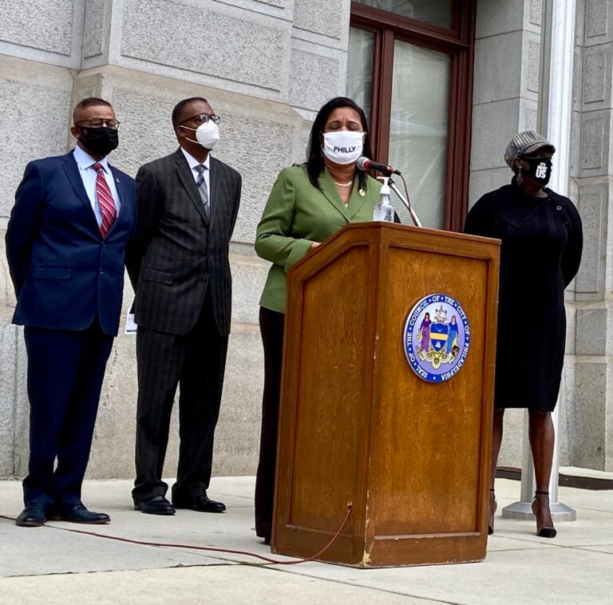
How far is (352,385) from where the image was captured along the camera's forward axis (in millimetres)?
4758

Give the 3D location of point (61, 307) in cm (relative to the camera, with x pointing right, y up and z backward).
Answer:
(-112, -2, -567)

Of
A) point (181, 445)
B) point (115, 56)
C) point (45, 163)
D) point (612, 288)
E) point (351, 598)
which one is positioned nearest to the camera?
point (351, 598)

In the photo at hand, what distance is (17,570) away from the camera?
4293mm

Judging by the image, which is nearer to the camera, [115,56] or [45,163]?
[45,163]

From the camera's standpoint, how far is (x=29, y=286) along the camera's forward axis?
567cm

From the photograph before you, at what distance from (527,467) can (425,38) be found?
17.7 ft

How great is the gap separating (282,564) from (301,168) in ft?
5.83

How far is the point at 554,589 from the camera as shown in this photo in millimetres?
4496

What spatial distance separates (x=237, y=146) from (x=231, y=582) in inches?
186

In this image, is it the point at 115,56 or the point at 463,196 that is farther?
the point at 463,196

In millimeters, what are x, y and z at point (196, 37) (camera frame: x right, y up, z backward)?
(-737, 1782, -8367)

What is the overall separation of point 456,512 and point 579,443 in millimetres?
6352

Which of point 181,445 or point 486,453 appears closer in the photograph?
point 486,453

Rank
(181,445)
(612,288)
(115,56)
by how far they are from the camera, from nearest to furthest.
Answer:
(181,445) < (115,56) < (612,288)

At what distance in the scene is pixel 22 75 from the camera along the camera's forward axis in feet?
25.7

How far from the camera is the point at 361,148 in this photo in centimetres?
548

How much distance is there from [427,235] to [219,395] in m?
2.34

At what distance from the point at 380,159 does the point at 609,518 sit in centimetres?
455

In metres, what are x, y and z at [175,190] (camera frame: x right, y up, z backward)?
(-0.69, 0.59, -6.57)

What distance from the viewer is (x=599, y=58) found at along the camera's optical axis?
11500 mm

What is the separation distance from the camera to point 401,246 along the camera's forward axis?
186 inches

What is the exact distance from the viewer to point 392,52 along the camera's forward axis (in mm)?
11078
